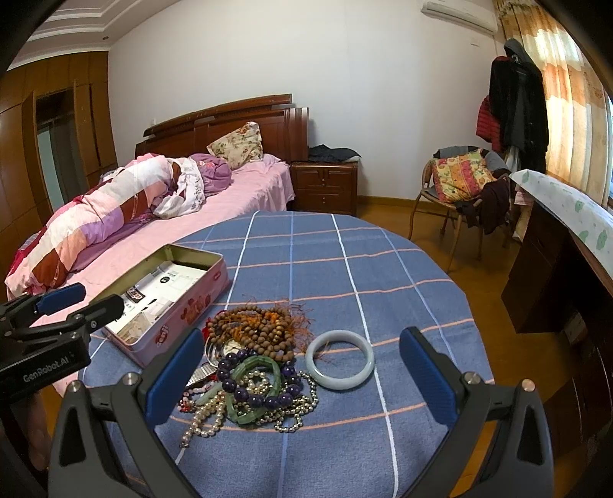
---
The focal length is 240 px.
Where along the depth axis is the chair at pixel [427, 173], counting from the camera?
52.1 inches
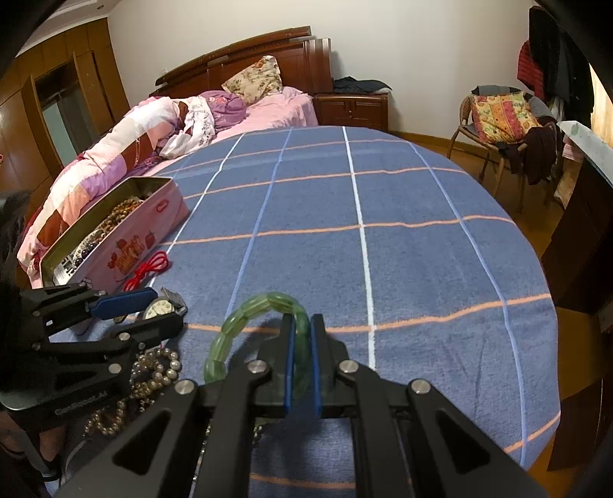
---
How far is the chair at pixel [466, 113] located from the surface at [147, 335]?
62.5 inches
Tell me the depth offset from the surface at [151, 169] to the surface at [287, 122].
9.6 inches
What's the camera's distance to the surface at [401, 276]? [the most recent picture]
5.8 inches
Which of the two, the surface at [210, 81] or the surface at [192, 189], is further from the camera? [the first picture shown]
the surface at [210, 81]
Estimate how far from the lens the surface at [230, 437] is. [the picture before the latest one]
6.5 inches
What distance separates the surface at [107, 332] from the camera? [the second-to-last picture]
8.9 inches
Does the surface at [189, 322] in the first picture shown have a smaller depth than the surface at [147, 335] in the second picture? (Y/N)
N
